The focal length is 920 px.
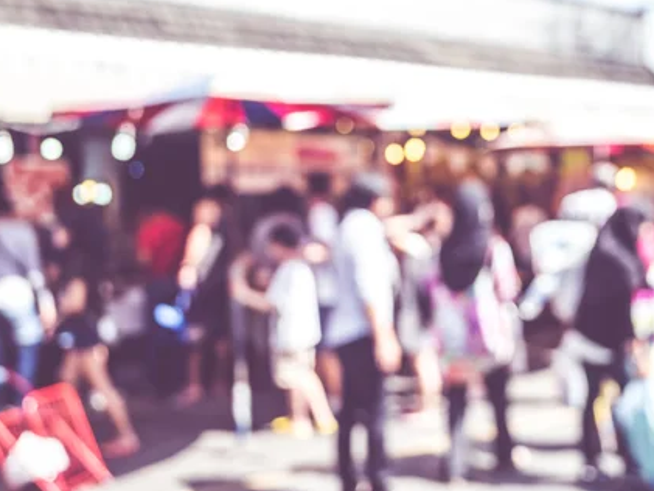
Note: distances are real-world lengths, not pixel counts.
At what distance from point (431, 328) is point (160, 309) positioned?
2633 mm

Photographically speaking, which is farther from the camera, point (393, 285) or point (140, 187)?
point (140, 187)

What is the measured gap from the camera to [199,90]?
5.81 metres

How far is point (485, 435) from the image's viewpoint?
22.5 feet

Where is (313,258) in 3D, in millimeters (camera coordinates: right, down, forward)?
(-109, 104, 7266)

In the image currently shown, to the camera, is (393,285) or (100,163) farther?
(100,163)

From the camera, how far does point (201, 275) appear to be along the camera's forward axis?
757cm

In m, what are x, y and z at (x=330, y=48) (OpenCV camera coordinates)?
(0.05, -2.80, 13.06)

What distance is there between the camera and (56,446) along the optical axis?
17.2 ft

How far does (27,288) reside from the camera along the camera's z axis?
6.65 m

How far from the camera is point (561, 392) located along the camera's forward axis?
19.6 ft

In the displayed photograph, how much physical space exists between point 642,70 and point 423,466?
53.4ft

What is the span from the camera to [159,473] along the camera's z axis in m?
6.24

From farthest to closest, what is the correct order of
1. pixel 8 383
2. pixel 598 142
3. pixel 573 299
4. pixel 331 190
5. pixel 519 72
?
pixel 519 72
pixel 331 190
pixel 598 142
pixel 8 383
pixel 573 299

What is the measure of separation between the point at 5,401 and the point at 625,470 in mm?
4803

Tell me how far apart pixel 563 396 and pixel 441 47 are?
10.3 m

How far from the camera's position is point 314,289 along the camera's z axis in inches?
263

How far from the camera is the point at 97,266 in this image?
25.5 ft

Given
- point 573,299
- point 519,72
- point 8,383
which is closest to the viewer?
point 573,299

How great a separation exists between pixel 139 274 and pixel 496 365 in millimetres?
5084

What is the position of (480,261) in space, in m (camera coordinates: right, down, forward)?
(0.92, 0.10, 5.47)

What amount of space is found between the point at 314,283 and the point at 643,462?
2741mm

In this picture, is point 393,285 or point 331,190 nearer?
point 393,285
